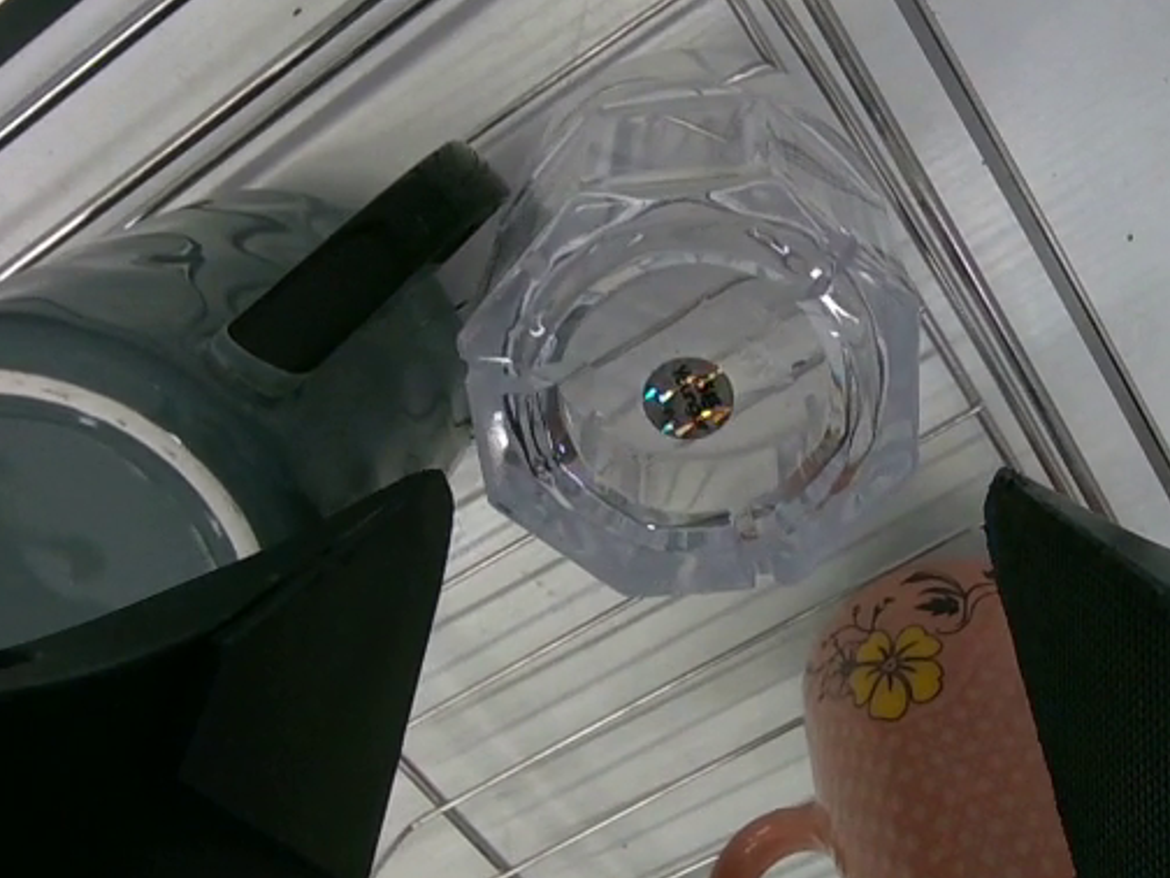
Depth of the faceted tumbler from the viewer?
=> About 13.0 centimeters.
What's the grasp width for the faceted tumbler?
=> About 6.2 centimeters.
